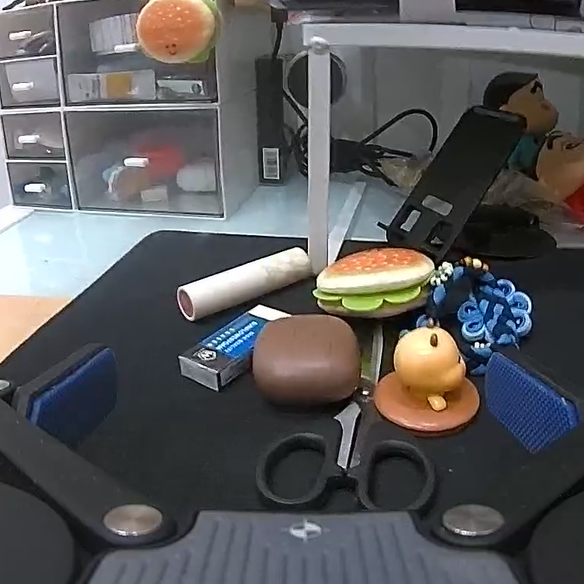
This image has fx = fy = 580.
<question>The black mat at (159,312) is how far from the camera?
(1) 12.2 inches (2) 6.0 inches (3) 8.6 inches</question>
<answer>1</answer>
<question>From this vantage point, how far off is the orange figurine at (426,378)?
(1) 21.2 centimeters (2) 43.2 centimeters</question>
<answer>1</answer>
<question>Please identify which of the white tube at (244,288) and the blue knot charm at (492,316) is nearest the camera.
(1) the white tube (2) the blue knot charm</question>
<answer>2</answer>
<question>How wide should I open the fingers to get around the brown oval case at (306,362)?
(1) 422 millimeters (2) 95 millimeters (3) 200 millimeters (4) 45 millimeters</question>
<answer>4</answer>
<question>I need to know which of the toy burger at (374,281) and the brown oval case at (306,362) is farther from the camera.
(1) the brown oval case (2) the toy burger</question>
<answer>2</answer>
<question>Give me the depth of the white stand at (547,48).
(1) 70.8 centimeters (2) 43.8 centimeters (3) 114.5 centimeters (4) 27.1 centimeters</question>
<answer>4</answer>
